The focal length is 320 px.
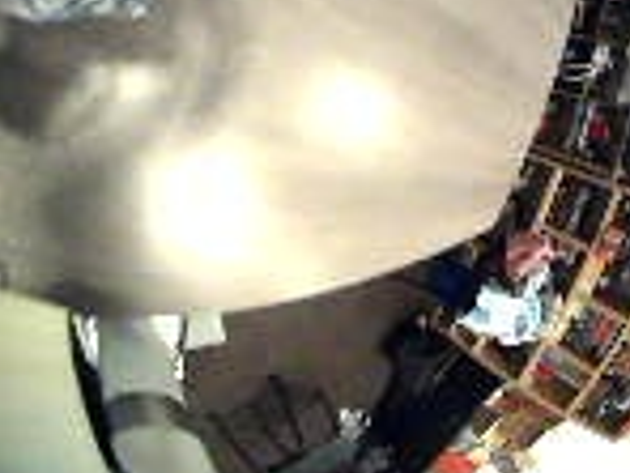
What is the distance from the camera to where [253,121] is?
25.3cm

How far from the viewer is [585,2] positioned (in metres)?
1.124

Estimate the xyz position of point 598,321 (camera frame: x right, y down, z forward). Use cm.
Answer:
(153.3, 69.8, 153.6)

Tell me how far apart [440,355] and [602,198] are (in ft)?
4.578

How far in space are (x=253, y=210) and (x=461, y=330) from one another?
7.749ft

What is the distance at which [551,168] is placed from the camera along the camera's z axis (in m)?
1.697

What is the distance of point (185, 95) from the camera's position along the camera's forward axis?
22.0 cm

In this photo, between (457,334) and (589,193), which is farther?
(457,334)

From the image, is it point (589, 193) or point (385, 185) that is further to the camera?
point (589, 193)

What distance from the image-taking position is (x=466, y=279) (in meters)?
1.903

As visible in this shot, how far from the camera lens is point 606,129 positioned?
1257 millimetres

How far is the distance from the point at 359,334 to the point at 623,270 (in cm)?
159.1

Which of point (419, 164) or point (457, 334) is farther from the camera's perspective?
point (457, 334)

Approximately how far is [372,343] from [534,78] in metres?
2.030

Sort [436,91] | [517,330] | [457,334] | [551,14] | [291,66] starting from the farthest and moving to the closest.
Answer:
[457,334]
[517,330]
[551,14]
[436,91]
[291,66]

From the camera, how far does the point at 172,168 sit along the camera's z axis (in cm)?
25.0

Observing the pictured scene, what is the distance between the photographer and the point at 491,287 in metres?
1.258

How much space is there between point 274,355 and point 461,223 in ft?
4.983

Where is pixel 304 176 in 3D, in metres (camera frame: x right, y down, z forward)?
(-0.011, -0.054, 0.305)

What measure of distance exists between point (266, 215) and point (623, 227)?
205.8 cm

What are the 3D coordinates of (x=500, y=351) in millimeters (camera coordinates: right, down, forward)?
(1183, 911, 2126)

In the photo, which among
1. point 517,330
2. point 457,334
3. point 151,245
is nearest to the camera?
point 151,245

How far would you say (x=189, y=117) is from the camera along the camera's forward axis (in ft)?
0.758
